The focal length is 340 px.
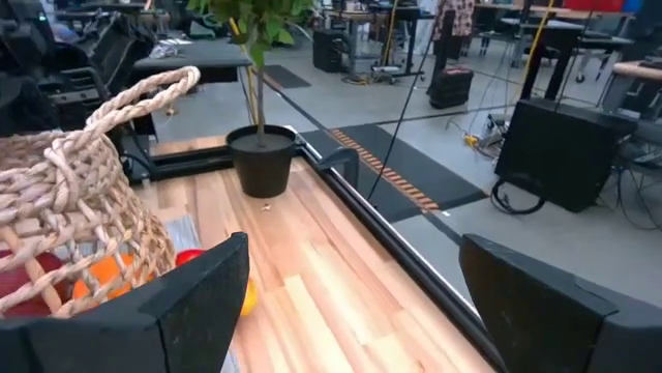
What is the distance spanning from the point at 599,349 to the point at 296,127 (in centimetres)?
312.0

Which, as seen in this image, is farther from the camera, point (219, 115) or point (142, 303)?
point (219, 115)

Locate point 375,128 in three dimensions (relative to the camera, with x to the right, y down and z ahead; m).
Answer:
(0.453, -0.558, 3.185)

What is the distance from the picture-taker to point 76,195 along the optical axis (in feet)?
0.712

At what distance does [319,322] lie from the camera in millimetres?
375

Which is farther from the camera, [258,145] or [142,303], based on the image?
[258,145]

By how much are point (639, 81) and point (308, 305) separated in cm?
260.2

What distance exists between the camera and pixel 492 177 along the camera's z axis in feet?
7.963

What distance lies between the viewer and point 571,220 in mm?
1976

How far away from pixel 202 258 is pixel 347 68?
16.951 feet

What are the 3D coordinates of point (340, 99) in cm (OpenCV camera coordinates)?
(14.4, -101.9, 388.7)

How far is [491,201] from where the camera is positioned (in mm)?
2145

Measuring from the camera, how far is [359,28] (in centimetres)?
491.4

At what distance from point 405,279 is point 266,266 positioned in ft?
0.609

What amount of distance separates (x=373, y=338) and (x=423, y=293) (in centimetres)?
9.5

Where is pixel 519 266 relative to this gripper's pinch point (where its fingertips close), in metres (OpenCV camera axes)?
(0.035, 0.000, -0.030)

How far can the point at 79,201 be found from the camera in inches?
8.63

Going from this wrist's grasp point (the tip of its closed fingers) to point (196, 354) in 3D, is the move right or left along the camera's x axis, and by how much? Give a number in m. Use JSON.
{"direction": "left", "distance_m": 0.039}

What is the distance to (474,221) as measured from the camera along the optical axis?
6.383 ft

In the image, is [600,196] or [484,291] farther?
[600,196]

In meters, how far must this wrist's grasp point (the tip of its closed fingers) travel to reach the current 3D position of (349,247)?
0.386

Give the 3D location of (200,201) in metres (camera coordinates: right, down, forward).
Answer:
(-0.222, 0.024, 0.576)

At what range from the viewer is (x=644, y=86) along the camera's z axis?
2.003 metres

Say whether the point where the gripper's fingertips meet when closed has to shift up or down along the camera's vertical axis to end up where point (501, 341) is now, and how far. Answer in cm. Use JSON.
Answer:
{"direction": "down", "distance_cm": 2.2}

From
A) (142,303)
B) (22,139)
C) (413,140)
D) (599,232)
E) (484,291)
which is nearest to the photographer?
(142,303)

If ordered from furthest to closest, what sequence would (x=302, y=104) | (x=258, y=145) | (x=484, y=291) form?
(x=302, y=104) > (x=258, y=145) > (x=484, y=291)

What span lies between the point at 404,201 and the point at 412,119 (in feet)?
5.334
